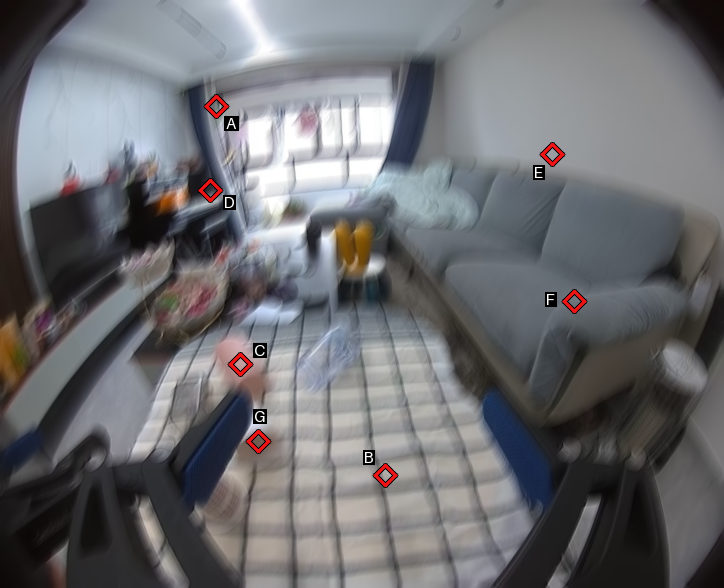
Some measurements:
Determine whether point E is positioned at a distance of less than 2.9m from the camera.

Yes

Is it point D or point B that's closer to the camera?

point B

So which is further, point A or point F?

point A

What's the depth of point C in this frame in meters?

0.417

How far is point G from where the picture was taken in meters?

0.304

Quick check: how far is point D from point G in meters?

3.653

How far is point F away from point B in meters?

0.527

